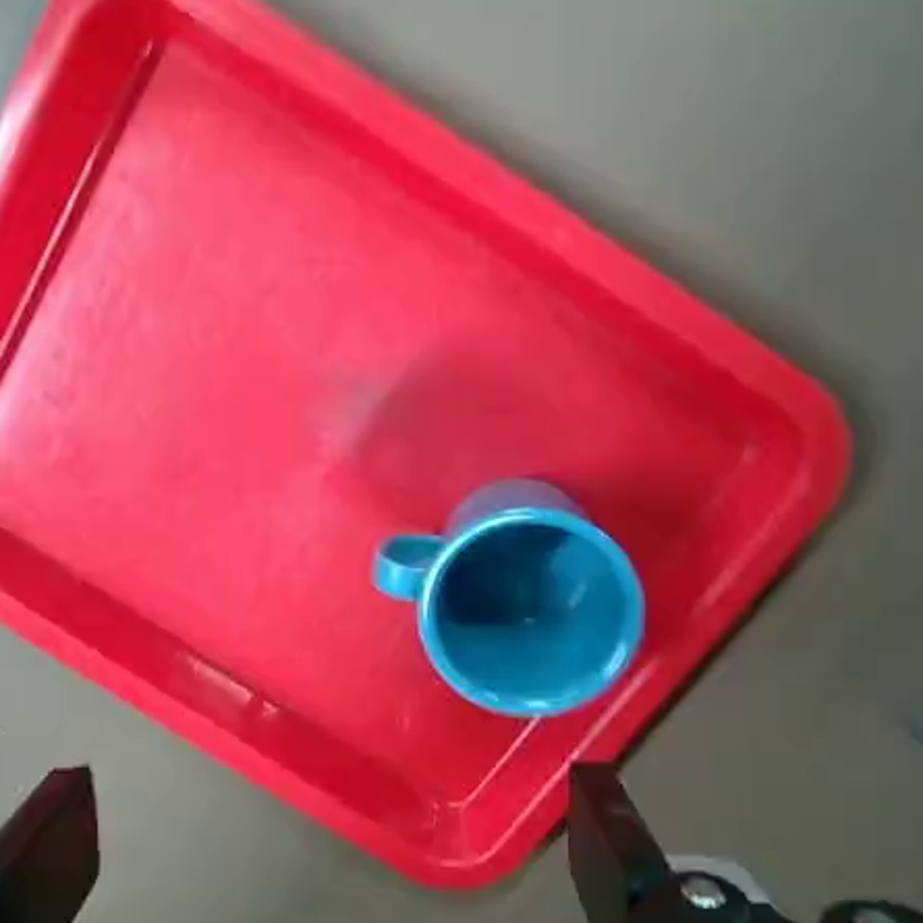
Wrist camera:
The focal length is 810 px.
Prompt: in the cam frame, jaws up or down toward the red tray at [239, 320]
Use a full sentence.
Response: In the gripper's camera frame, the direction toward the red tray at [239, 320] is up.

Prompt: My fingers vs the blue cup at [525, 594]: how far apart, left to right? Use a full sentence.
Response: The left/right gap between the gripper fingers and the blue cup at [525, 594] measures 2.7 in right.

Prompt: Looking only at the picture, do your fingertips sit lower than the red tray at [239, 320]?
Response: Yes.

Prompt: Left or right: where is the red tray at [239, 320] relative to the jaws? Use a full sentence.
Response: The side of the gripper that the red tray at [239, 320] is on is the left.

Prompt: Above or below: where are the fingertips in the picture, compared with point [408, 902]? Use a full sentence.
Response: The fingertips appear above point [408, 902] in the picture.

